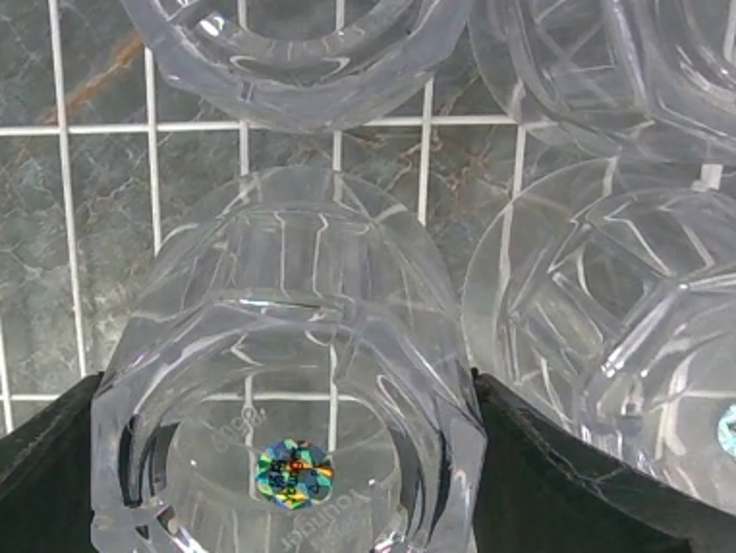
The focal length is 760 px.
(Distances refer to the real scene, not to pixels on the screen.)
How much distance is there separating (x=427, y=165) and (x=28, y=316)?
0.518ft

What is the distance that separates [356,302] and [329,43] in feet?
0.14

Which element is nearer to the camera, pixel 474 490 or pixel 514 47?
pixel 474 490

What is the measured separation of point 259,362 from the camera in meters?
0.12

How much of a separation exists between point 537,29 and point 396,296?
0.07m

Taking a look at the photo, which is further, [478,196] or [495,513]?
[478,196]

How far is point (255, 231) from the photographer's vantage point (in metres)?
0.15

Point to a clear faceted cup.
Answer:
(290,488)

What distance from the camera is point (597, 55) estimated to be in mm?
141

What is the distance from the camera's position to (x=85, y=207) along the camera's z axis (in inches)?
10.43

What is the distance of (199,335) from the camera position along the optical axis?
0.12 m

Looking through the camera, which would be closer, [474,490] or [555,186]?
[474,490]

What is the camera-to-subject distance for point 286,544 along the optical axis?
5.03 inches

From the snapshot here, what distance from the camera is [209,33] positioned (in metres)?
0.13

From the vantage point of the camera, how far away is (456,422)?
0.12 m

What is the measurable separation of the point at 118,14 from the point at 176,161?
2.03 inches

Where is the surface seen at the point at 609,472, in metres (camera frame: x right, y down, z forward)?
(0.031, 0.025, 0.099)

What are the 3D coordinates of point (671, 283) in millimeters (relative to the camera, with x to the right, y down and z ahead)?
(57, 2, 149)
